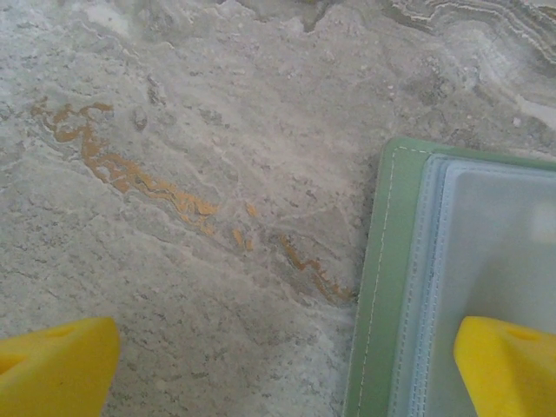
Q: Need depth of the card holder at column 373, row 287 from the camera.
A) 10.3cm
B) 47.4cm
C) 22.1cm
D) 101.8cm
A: A
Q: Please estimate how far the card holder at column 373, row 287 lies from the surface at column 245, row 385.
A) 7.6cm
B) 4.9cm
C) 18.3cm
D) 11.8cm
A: B
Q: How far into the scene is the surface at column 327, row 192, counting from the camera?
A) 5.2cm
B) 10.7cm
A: B
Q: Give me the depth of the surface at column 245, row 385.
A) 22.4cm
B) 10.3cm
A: B
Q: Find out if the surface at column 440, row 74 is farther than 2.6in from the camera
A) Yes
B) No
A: A
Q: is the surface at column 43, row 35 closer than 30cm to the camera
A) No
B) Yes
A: B
